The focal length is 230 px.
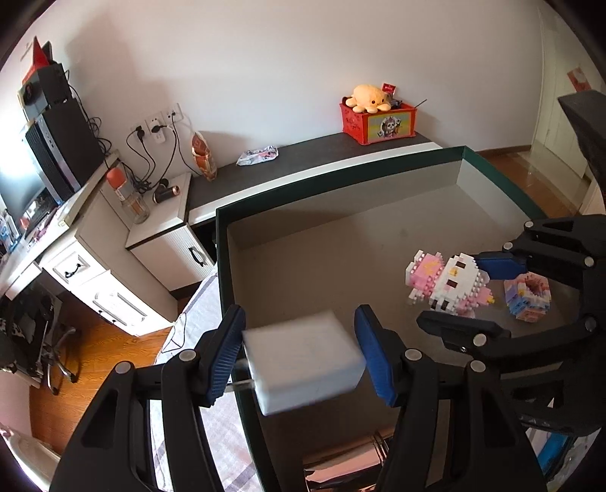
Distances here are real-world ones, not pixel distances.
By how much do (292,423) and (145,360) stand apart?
1.16 metres

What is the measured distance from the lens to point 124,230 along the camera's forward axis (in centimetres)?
77.8

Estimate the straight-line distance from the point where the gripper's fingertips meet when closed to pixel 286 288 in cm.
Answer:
5.9

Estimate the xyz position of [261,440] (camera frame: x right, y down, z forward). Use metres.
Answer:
(-0.018, 0.092, 0.083)

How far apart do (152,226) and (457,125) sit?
196.2 centimetres

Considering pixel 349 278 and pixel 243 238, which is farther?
pixel 243 238

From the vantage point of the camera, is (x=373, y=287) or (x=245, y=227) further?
(x=245, y=227)

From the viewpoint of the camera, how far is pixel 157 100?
2.385ft

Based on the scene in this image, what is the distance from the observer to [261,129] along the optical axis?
99.5 centimetres

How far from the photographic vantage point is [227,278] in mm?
151

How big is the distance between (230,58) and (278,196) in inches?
37.67

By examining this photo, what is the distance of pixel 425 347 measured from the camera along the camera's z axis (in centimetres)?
13.7

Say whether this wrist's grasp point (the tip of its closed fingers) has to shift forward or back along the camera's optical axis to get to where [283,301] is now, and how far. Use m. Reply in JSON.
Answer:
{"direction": "forward", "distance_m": 0.051}

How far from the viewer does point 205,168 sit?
0.94 m

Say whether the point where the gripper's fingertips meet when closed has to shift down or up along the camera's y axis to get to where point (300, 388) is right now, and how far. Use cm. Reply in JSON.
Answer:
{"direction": "down", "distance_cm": 1.9}

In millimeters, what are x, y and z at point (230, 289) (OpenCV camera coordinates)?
(-45, 27, 149)

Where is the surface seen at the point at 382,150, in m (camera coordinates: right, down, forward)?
(0.377, -0.436, 0.921)

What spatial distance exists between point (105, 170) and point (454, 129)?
209.8 centimetres

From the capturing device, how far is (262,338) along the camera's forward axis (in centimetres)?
9.6

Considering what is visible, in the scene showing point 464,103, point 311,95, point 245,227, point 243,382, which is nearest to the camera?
point 243,382

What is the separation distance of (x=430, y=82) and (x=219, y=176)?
1.34 m

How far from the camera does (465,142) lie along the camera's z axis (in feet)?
4.43

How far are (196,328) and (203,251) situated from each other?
795 millimetres

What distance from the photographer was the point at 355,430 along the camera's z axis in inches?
4.33

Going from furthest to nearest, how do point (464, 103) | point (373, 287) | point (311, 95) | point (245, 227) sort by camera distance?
point (464, 103) → point (311, 95) → point (245, 227) → point (373, 287)

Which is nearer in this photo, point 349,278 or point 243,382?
point 243,382

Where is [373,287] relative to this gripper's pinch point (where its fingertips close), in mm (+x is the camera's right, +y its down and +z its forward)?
(61, -4, 47)
